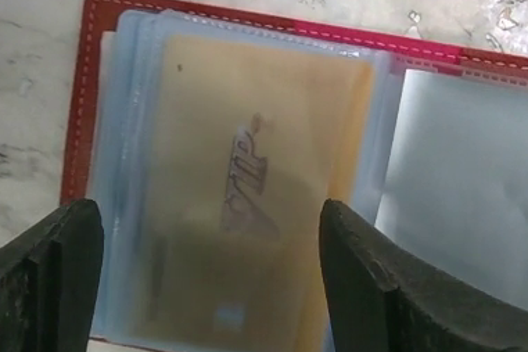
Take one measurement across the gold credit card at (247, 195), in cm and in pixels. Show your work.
Real size ≈ 8.5 cm
Opposite edges: (224, 349), (271, 47)
Size in the image = √((271 − 224)² + (349 − 47)²) = 306 px
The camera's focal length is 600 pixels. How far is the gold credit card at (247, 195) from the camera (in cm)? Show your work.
Depth = focal length × real size ÷ size in the image = 600 × 8.5 ÷ 306 = 16.7 cm
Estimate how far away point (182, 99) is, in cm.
15.8
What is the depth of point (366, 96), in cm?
15.5
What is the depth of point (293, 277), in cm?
16.4
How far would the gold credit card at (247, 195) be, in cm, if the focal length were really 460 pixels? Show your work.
Depth = focal length × real size ÷ size in the image = 460 × 8.5 ÷ 306 = 12.8 cm
